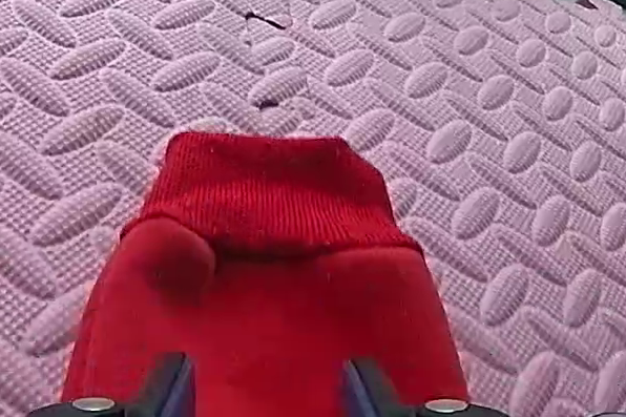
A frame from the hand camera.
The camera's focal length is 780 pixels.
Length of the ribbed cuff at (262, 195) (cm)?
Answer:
About 7.4 centimeters.
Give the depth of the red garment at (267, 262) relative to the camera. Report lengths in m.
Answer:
About 0.223 meters.
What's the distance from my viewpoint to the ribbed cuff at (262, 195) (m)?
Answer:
About 0.233 meters.
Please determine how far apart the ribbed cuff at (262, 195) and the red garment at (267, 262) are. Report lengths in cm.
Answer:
About 2.1 centimeters.
